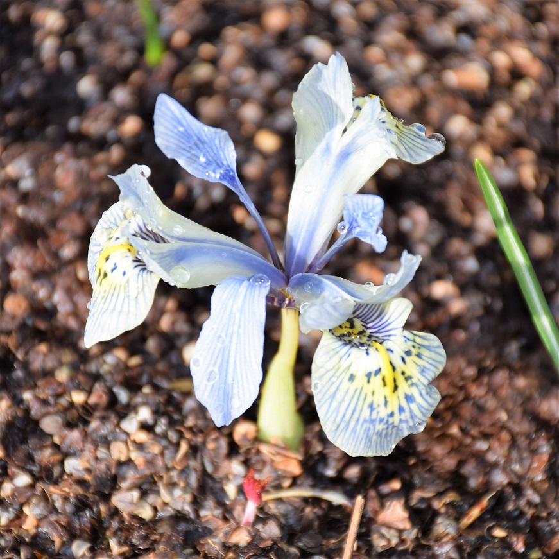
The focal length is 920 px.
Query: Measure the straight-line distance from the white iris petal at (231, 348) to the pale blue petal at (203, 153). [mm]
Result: 43
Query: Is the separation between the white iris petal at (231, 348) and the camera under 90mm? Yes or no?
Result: No.
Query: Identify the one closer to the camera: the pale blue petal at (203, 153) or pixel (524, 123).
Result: pale blue petal at (203, 153)
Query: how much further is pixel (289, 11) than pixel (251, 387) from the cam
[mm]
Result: 92
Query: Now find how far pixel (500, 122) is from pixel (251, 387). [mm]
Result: 121
